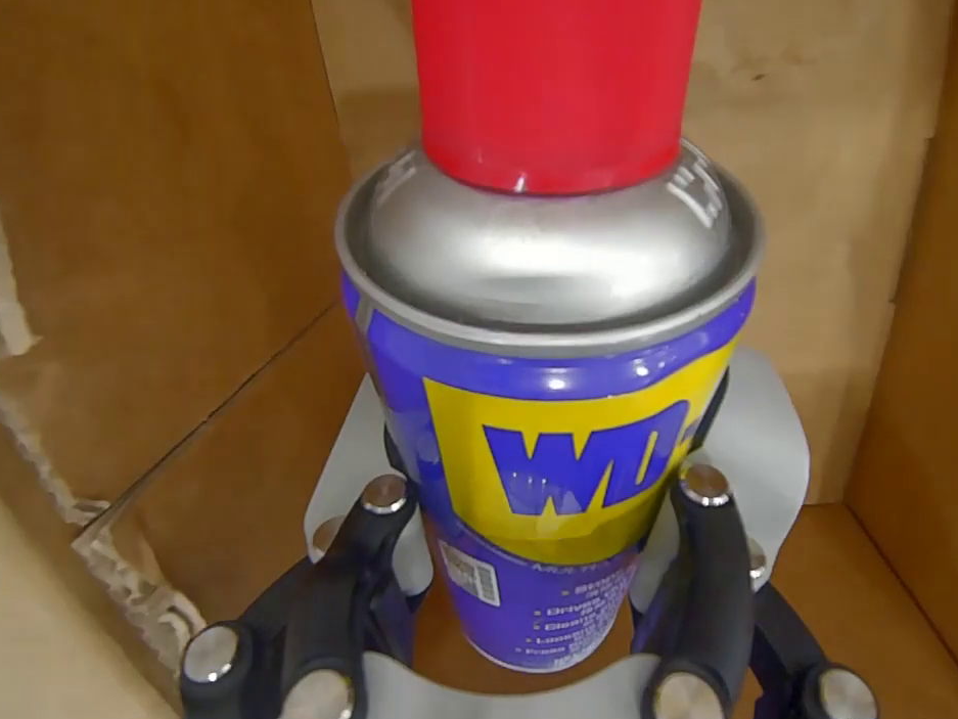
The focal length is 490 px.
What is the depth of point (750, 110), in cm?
17.1
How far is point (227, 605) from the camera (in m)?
0.105
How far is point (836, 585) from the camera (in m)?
0.214
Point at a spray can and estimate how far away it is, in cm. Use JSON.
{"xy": [548, 287], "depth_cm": 5.7}
